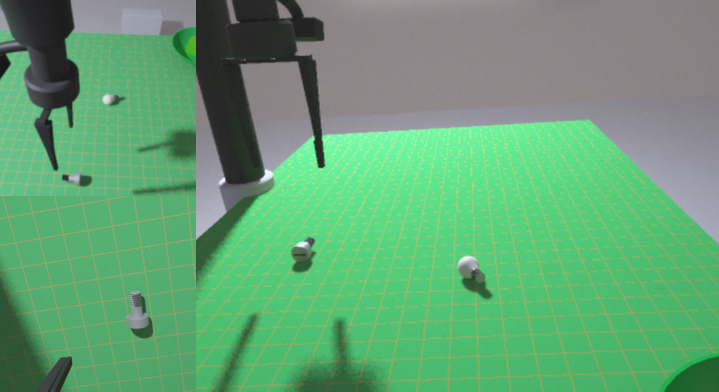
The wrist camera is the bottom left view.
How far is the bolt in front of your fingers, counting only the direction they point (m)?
about 0.099 meters

